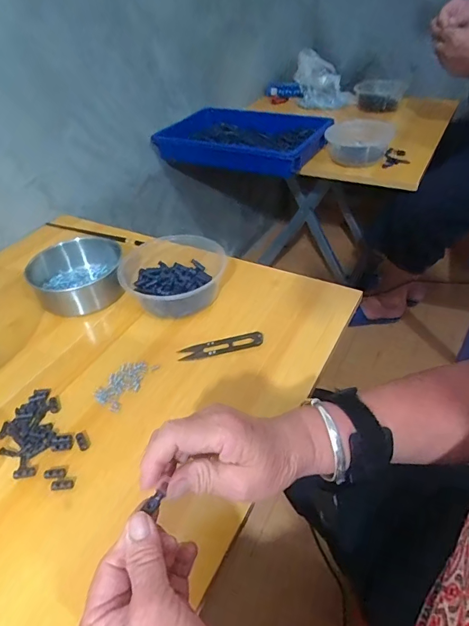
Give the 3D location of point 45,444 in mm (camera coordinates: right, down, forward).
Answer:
(-186, 129, 398)

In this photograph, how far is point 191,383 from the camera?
1.446ft

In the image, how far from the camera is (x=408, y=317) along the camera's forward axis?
1080mm

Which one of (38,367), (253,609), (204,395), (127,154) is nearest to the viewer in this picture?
(204,395)

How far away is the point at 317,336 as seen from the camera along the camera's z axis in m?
0.495

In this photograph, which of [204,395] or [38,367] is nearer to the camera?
[204,395]

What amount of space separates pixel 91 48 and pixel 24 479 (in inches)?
25.69

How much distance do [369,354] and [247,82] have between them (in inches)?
30.38

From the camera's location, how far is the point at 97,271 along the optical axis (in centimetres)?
60.5

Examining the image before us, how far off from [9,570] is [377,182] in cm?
75.5

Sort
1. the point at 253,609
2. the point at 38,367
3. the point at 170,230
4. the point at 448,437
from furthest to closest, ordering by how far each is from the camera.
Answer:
the point at 170,230 > the point at 253,609 > the point at 38,367 > the point at 448,437

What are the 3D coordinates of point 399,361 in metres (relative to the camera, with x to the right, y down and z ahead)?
(0.439, 0.129, 1.078)

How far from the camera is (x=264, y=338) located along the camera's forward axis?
48.6 cm

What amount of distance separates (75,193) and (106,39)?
258 millimetres

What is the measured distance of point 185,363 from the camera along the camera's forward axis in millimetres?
468

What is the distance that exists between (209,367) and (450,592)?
0.290 m

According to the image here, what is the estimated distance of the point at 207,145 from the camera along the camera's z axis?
77.0 centimetres

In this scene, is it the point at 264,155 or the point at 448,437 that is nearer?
the point at 448,437

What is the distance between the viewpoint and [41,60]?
609mm

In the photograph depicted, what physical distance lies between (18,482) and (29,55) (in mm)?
583

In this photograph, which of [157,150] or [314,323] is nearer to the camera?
[314,323]

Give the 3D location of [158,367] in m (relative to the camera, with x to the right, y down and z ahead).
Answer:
(-0.088, 0.063, 0.467)

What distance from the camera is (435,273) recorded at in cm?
88.5
